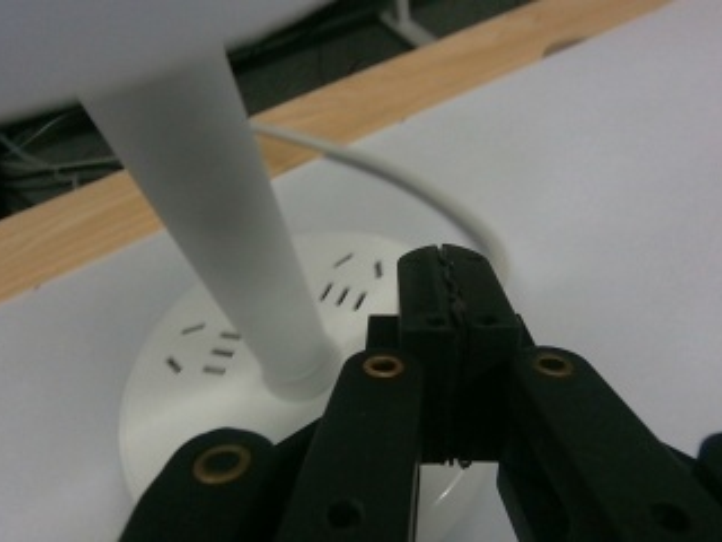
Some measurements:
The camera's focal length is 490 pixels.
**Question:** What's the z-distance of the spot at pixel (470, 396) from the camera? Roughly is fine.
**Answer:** 8 cm

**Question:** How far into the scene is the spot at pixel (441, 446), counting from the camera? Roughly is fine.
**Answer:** 8 cm

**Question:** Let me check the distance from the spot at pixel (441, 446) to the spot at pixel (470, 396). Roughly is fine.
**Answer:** 1 cm

